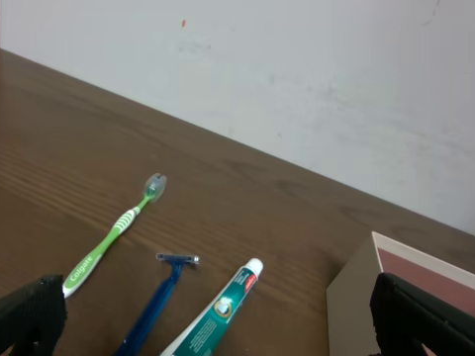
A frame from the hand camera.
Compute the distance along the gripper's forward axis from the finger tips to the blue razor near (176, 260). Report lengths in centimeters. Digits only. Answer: 18.5
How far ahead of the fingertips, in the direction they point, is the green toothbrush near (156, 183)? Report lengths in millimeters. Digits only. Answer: 284
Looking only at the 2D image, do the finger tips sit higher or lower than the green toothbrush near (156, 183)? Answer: lower
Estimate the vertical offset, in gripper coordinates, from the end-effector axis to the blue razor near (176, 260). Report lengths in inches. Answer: down: 5.7
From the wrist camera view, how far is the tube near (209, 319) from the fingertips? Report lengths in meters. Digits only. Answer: 0.189
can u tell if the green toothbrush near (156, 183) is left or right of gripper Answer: left
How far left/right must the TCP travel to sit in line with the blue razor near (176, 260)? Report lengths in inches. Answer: left: 1.4
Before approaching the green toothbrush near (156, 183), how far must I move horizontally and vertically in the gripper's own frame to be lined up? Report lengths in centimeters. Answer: left: 6.9 / down: 10.8
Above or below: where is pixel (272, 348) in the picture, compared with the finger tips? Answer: below
